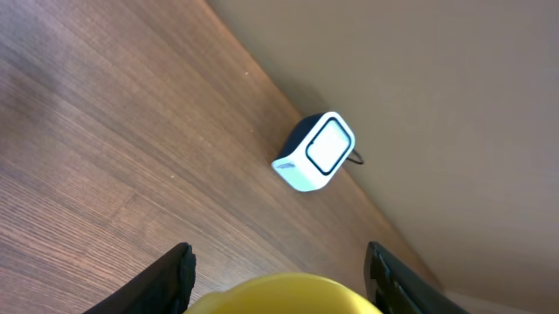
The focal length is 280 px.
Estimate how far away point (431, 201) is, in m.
0.59
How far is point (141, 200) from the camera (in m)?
0.34
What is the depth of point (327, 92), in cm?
49.0
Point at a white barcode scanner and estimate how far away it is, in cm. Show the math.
Position in the image: (319, 145)
Edges: (289, 183), (340, 117)
Size in pixels = √((340 - 289)² + (183 - 117)²) = 83 px
Real size ≈ 14.2 cm
Distance = focal length × real size / size in pixels = 280 × 14.2 / 83 = 47.9 cm
